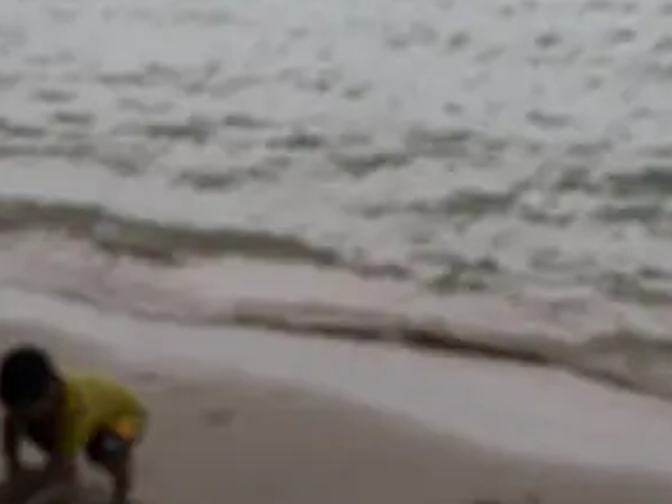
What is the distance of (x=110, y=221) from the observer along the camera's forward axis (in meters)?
7.83

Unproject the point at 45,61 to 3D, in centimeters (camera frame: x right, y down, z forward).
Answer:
(-167, -109, 1001)

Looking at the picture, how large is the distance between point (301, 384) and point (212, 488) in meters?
0.95

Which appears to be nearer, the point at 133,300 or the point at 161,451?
the point at 161,451

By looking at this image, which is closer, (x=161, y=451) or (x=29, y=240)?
(x=161, y=451)

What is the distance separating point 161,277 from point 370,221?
1054 millimetres

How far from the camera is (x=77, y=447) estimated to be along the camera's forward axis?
476cm

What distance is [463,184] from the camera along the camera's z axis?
26.7 feet

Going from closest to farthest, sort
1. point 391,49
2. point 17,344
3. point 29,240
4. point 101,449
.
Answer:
point 101,449 < point 17,344 < point 29,240 < point 391,49

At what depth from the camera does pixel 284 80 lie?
956 cm

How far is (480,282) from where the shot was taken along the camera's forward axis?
23.6 ft

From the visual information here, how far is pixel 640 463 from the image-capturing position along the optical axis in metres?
5.70

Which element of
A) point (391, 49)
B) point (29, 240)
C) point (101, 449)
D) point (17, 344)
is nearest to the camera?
point (101, 449)

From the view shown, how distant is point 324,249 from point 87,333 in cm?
129

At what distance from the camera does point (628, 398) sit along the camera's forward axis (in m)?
6.23

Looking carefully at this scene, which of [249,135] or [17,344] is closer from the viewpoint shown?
[17,344]

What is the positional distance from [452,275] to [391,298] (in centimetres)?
33

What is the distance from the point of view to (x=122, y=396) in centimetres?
487

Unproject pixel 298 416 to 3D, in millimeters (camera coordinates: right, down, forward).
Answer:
(-124, 551, 5880)

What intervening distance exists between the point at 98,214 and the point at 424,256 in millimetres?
1532

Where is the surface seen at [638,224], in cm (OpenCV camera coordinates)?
(133, -12, 770)

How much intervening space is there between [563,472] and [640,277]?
1812mm

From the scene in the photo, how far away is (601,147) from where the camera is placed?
27.9 ft
